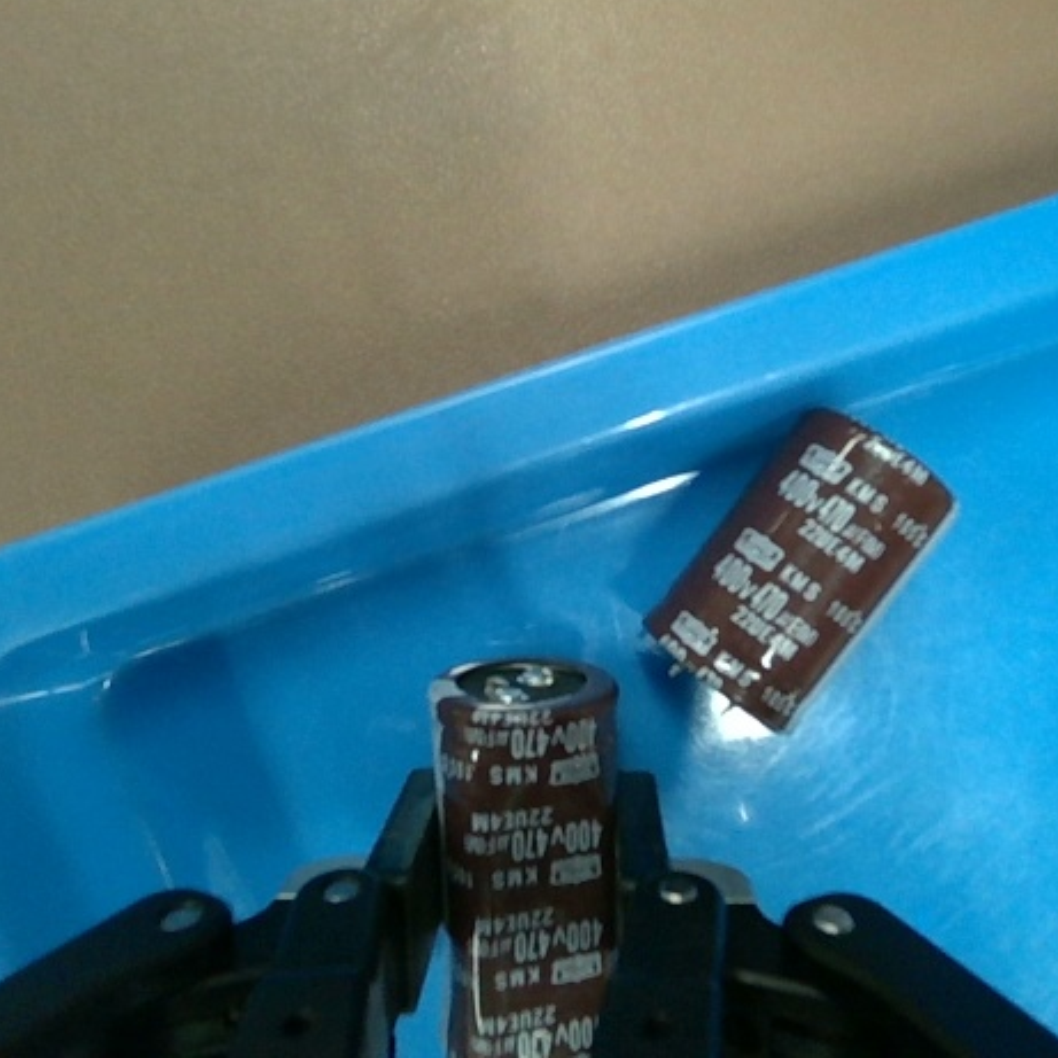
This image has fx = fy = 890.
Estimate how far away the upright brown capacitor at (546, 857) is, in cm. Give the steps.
Real size ≈ 2.5 cm
Opposite edges: (444, 857), (613, 857)
Size in the image = 613 − 444 = 169 px
Distance = focal length × real size ÷ size in the image = 890 × 2.5 ÷ 169 = 13.2 cm
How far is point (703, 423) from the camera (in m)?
0.14
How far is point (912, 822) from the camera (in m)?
0.17
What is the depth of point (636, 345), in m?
0.13
